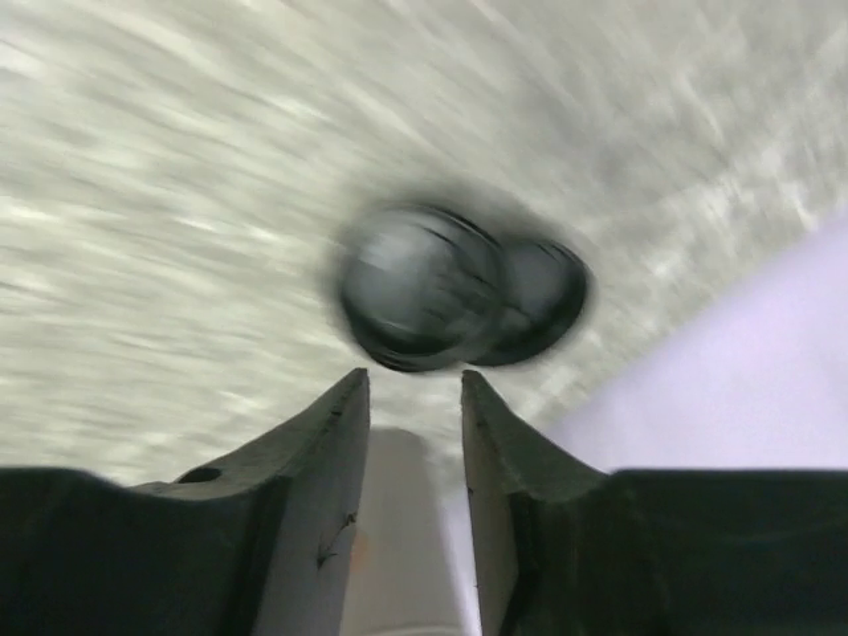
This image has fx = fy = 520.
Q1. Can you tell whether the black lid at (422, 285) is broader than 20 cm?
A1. no

